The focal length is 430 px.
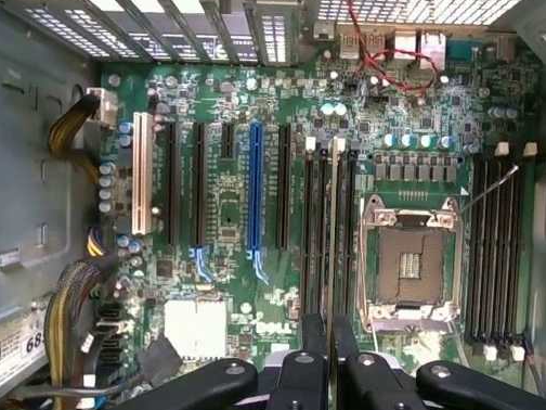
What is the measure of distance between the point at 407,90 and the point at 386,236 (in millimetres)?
107

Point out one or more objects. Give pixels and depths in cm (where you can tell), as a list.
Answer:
- long thin green circuit-board ram [330,234]
- green motherboard [215,212]: 31.3 cm
- silver CPU socket [411,266]: 31.0 cm

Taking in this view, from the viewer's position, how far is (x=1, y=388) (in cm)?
22.8

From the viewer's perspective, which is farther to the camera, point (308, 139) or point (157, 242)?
point (157, 242)

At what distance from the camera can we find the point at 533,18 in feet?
0.768

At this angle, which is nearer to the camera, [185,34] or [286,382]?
[286,382]

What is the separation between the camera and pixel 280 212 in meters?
0.308

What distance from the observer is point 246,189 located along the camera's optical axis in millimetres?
312

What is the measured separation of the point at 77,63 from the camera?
29.1 cm

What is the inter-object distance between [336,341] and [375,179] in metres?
0.198

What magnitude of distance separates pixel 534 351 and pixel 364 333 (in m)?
0.127

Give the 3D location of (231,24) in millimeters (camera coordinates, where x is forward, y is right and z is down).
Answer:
(233, -23, -99)

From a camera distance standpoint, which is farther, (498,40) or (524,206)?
(524,206)

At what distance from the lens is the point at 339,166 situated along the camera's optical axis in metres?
0.306

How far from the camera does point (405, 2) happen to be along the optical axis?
23.5 cm

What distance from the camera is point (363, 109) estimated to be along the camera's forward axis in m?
0.306

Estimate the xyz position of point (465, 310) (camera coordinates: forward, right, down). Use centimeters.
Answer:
(31.3, 14.4, 7.9)

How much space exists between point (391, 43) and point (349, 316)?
0.194 metres
